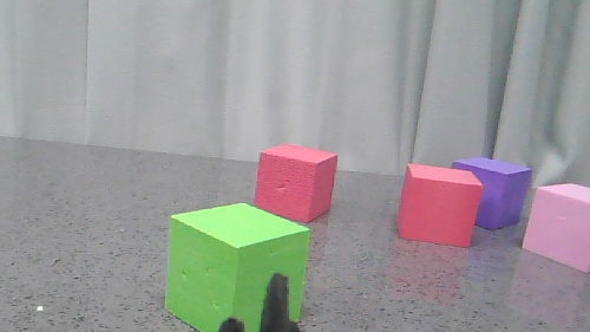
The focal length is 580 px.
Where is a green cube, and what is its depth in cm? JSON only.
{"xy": [229, 249], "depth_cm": 30.6}
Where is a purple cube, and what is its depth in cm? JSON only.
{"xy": [506, 180], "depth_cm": 57.4}
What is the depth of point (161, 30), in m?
0.734
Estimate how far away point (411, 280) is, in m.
0.444
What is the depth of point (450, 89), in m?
0.750
